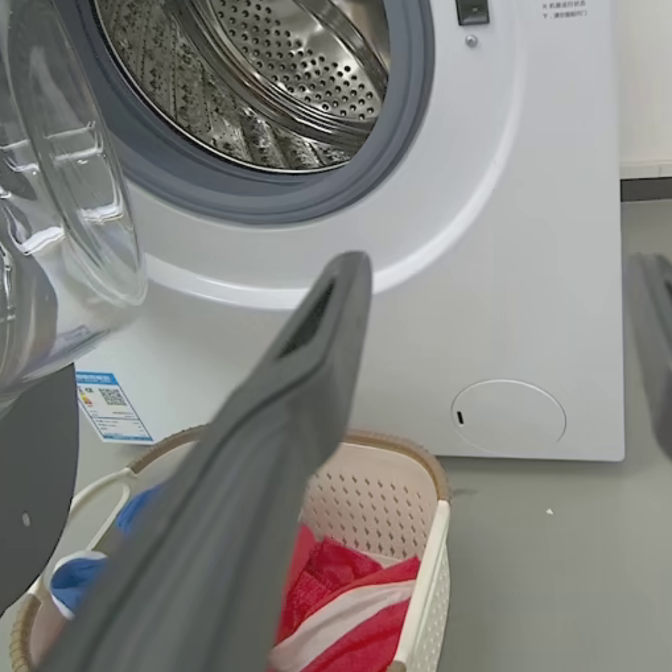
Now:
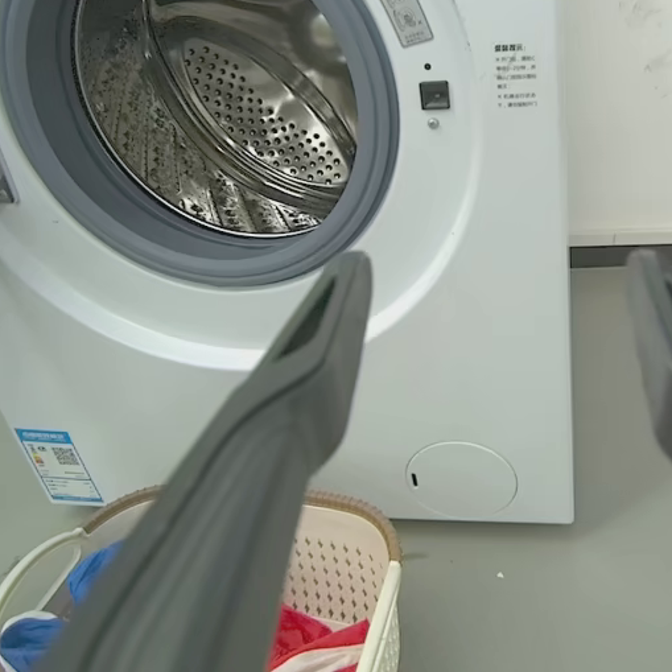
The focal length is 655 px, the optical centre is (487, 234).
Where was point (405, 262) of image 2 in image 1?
[442, 198]
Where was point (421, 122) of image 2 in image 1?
[458, 39]
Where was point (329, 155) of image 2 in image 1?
[361, 88]
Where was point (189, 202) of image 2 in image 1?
[221, 140]
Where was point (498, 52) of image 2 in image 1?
out of view
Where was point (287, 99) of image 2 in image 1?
[315, 31]
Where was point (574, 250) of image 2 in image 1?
[625, 182]
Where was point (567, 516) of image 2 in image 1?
[617, 454]
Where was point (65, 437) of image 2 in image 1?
[111, 378]
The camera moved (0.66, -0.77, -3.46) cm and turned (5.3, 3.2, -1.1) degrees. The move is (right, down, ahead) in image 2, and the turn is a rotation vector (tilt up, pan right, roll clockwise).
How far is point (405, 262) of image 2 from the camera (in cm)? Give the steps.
Match in image 1: (442, 198)
Lens distortion: small
Without the rotation = (442, 198) rotated by (-5.3, -3.2, 1.1) degrees = (405, 257)
Shift in y = 257 - 262 = -5 px, too small to triangulate
Depth ≈ 57.2 cm
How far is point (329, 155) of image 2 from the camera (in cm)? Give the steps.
Match in image 1: (361, 88)
Lens distortion: small
Without the rotation = (361, 88) rotated by (-5.3, -3.2, 1.1) degrees = (327, 146)
Shift in y = 146 - 155 = -9 px, too small to triangulate
Depth ≈ 93.3 cm
